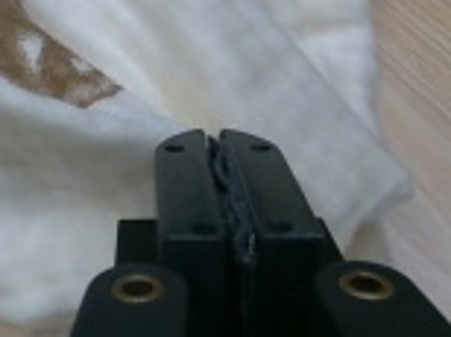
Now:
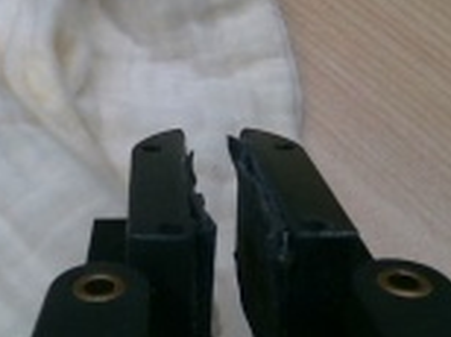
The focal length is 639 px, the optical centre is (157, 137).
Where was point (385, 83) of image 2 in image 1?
out of view
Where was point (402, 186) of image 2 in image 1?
out of view
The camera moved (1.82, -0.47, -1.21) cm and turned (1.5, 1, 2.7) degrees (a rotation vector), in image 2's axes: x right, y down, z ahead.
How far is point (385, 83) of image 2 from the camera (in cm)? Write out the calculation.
In image 1: out of view, so can't triangulate
Estimated depth ≈ 16.5 cm
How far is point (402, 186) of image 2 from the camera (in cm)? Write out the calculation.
In image 1: out of view, so can't triangulate
Estimated depth ≈ 15.1 cm
